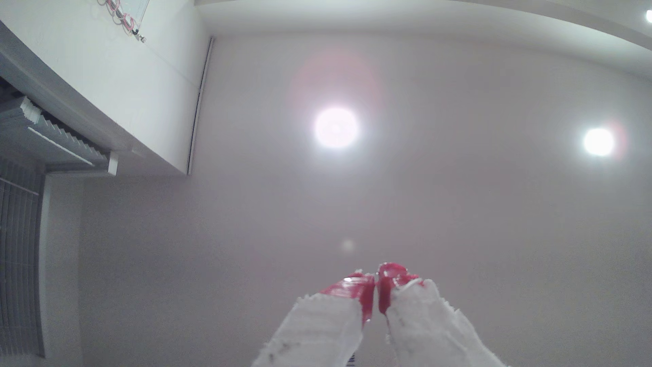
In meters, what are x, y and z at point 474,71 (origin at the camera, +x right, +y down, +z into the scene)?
(0.316, -0.289, 0.923)

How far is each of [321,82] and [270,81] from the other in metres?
0.121

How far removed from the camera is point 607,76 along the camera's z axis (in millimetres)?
916

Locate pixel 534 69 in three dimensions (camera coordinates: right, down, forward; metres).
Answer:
(0.489, -0.313, 0.921)

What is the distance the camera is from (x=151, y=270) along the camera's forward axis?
86.6cm

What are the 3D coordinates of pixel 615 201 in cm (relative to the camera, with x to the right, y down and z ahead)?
(70.3, 2.5, 85.9)

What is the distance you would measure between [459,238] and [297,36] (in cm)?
60.1

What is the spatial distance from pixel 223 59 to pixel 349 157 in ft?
1.306

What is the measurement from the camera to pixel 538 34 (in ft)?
2.765

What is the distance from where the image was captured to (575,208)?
0.861 metres

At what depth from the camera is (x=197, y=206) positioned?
88.9 centimetres

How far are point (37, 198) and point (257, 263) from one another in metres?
0.572

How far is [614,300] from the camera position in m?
0.814

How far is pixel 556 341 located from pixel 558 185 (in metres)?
0.373

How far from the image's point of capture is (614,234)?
845 millimetres

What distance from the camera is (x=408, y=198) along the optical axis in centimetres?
87.8

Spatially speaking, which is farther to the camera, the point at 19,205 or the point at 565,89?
the point at 565,89

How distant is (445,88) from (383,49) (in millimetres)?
172

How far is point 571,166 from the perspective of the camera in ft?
2.881

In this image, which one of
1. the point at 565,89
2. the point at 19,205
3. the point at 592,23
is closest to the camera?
the point at 19,205

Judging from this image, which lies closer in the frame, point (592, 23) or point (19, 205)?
point (19, 205)

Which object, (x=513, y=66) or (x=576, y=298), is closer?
(x=576, y=298)

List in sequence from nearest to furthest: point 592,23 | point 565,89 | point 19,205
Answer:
1. point 19,205
2. point 592,23
3. point 565,89
